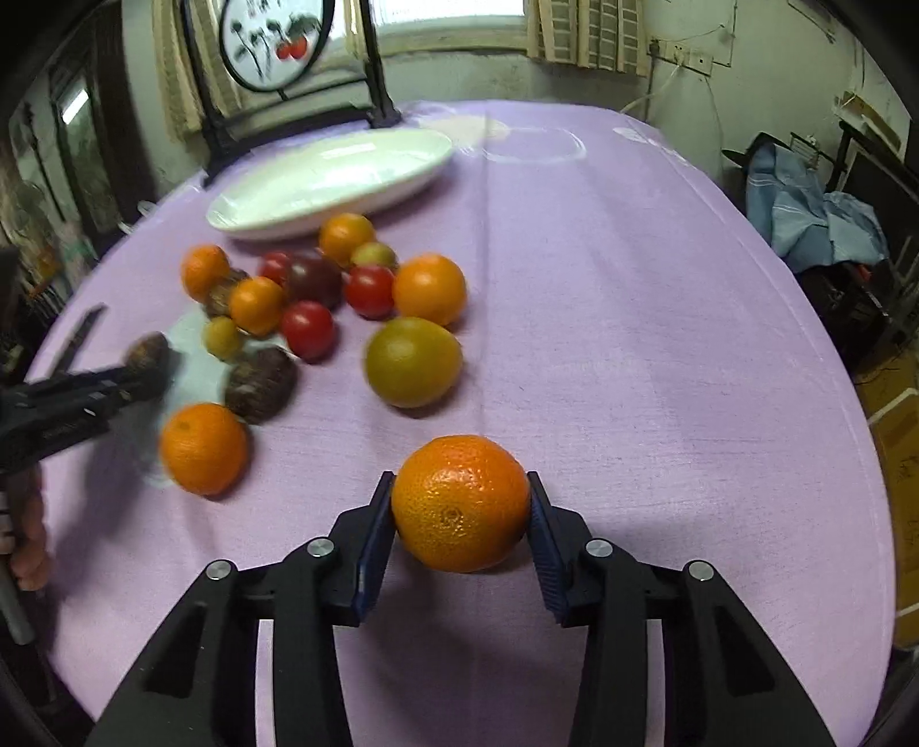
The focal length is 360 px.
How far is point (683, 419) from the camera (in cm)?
13.8
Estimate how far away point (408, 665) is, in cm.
9.5
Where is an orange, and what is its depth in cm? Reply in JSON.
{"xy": [460, 503], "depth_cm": 9.6}
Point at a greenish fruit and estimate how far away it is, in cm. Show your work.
Position in the image: (414, 361)
Endpoints: (378, 396), (445, 329)
Size in pixels = sqrt((445 - 378)**2 + (396 - 329)**2) = 95 px
Physical size ~ 3.9 cm
Depth = focal length * physical size / size in pixels = 360 * 3.9 / 95 = 14.8 cm
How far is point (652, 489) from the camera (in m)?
0.123
